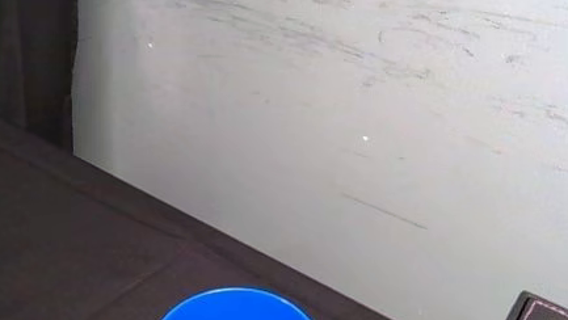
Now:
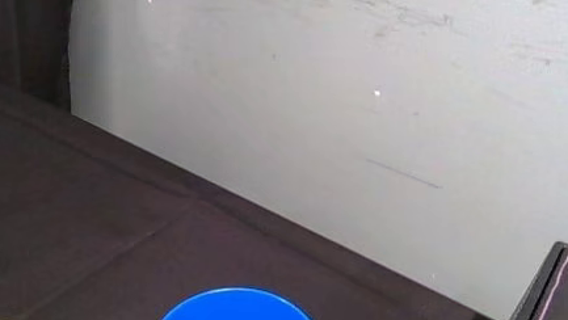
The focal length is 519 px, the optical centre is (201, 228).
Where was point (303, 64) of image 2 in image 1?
[295, 109]
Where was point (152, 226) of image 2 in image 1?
[150, 267]
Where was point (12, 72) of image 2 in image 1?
[17, 110]
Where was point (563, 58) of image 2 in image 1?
[535, 112]
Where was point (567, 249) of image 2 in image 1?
[531, 299]
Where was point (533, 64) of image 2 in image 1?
[508, 117]
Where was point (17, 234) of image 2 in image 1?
[23, 274]
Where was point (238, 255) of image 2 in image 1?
hidden
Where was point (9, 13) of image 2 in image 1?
[16, 55]
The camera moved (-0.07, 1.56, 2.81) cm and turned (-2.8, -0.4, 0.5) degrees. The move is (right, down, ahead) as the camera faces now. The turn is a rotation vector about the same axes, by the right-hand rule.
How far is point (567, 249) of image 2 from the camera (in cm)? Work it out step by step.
In image 1: (531, 299)
Lens distortion: small
Without the rotation = (531, 299) rotated by (2.8, 0.4, -0.5) degrees = (535, 271)
Parallax in x = 535 - 567 = -32 px
Pixels from centre = 535 - 201 = 334 px
Depth = (focal length · move right - pixels from centre · move ahead) / parallax = (519 · (-0.07) - 334 · 2.81) / (-32) = (-36.33 - 938.54) / (-32) = -974.87 / (-32) = 30.5 cm
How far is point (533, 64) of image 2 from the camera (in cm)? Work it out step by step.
In image 1: (508, 117)
Lens distortion: small
Without the rotation = (508, 117) rotated by (2.8, 0.4, -0.5) degrees = (516, 87)
Parallax in y = 87 - 64 = 23 px
Pixels from centre = 87 - 228 = -141 px
Depth = (focal length · move down - pixels from centre · move ahead) / parallax = (519 · 1.56 - (-141) · 2.81) / 23 = (809.64 - (-396.21)) / 23 = 1205.85 / 23 = 52.4 cm
